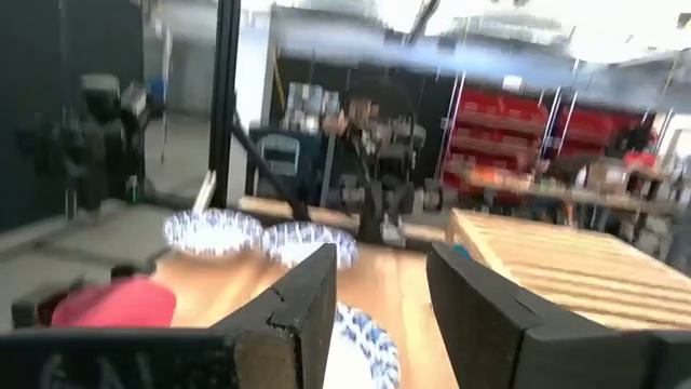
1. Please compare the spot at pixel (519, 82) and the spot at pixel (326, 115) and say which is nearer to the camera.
The spot at pixel (326, 115).
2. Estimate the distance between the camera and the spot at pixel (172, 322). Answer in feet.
Around 1.4 ft.
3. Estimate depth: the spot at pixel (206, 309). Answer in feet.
Around 1.5 ft.
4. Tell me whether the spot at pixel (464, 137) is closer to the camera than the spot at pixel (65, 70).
No.
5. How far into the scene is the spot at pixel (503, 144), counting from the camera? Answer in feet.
Around 14.6 ft.
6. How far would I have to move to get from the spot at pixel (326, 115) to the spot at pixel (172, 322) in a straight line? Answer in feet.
Around 8.7 ft.
